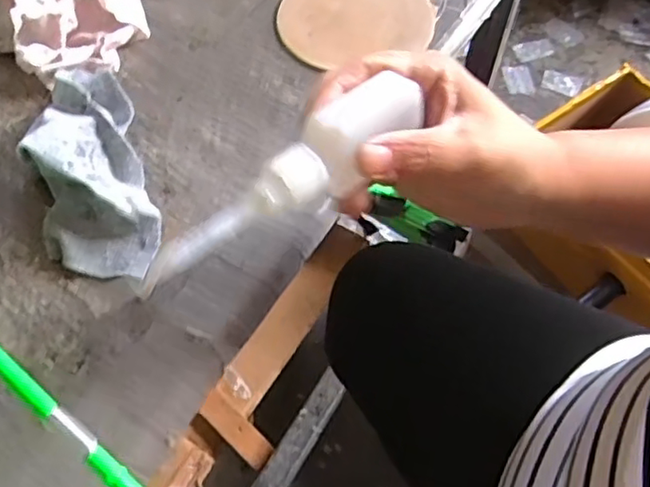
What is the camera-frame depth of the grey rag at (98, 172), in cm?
33.2
